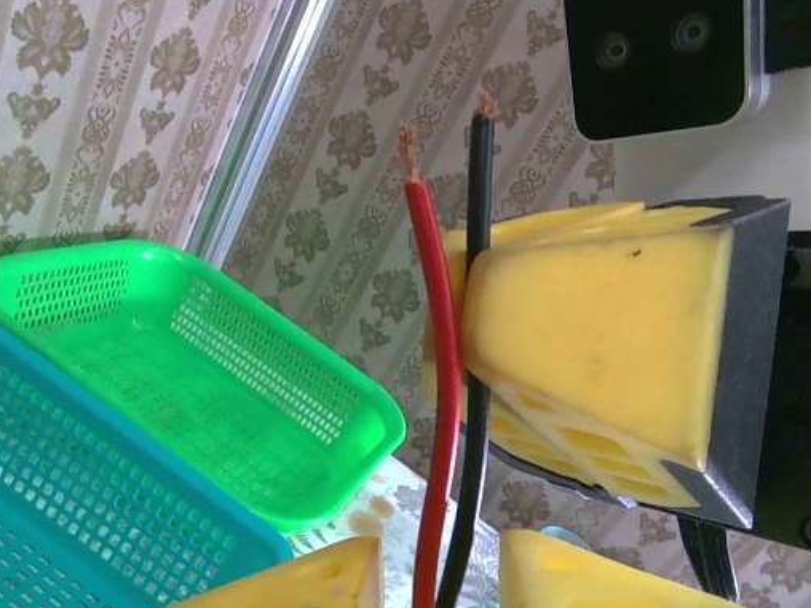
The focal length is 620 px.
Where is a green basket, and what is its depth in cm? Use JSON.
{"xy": [267, 412], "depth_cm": 70.1}
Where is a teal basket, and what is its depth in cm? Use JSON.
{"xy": [64, 527], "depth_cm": 45.6}
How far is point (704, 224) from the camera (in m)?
0.09
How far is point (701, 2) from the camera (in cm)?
13.4
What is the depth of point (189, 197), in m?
0.77
